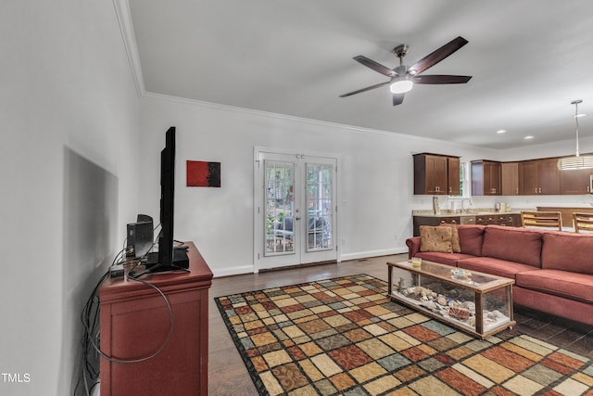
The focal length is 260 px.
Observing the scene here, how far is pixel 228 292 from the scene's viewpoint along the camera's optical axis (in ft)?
11.3

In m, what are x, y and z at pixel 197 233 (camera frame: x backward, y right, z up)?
(-3.94, -1.48, -0.53)

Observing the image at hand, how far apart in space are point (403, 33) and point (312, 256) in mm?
3670

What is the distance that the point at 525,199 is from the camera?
7.27 metres

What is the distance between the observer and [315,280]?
3.96m

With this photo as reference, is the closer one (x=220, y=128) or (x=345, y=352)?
(x=345, y=352)

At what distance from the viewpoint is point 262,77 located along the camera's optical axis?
315 centimetres

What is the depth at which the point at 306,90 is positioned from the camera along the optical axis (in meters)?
3.54

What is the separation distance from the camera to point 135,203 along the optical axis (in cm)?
338

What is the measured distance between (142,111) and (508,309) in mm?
4875

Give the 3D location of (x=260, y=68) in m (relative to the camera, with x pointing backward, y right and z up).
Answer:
(-2.93, -0.40, 1.45)

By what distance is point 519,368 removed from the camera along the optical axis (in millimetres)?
1879

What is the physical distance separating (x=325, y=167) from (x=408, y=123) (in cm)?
182

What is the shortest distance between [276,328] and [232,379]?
71 centimetres

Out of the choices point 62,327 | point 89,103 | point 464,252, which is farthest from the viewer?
point 464,252

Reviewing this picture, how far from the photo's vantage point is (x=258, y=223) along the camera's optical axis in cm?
438

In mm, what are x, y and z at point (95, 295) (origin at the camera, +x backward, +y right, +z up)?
(-1310, -1002, -486)

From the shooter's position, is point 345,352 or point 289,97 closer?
point 345,352

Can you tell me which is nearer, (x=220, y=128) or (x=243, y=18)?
(x=243, y=18)

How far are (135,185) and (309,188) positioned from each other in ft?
9.06

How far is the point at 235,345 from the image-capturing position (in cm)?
223

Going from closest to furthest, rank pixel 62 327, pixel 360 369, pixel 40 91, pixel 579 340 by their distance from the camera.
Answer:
1. pixel 40 91
2. pixel 62 327
3. pixel 360 369
4. pixel 579 340

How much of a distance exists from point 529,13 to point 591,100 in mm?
3105
